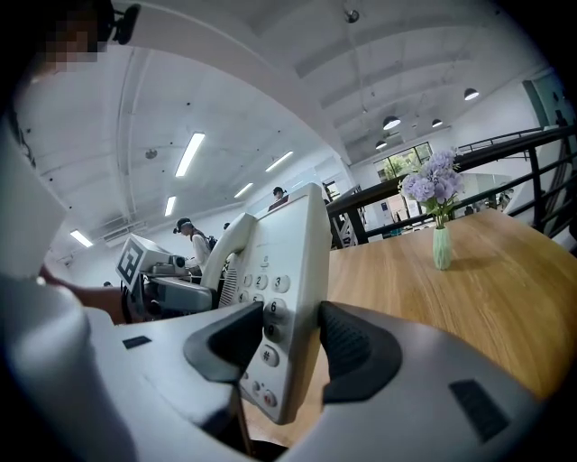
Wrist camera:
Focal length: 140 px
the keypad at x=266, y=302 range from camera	0.102 m.
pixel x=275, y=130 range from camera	3.520 m.
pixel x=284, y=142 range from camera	4.197 m.
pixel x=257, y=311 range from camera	0.087 m.
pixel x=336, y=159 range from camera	4.400 m.
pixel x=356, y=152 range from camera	5.297 m.
